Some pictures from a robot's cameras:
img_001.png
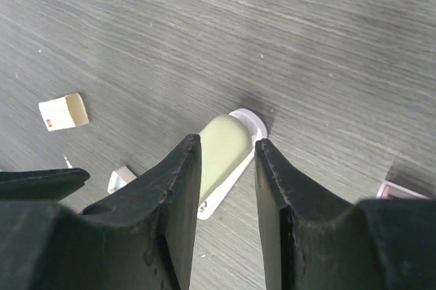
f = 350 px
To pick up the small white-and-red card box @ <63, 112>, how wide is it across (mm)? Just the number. 31
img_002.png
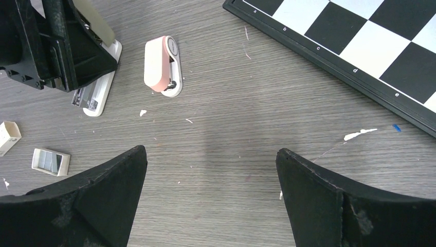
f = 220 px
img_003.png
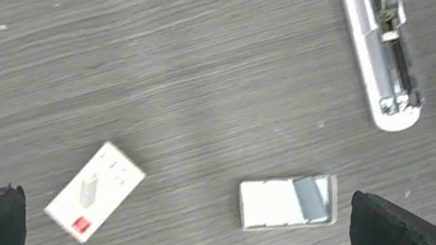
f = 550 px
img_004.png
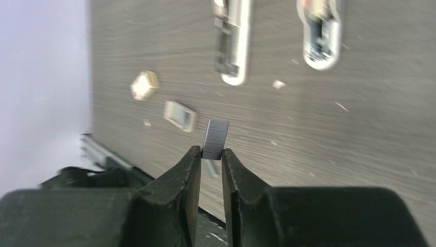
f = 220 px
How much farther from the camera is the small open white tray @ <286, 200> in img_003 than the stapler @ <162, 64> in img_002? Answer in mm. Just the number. 112
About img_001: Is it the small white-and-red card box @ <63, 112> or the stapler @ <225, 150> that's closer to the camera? stapler
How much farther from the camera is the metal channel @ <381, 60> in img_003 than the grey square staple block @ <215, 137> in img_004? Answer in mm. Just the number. 190
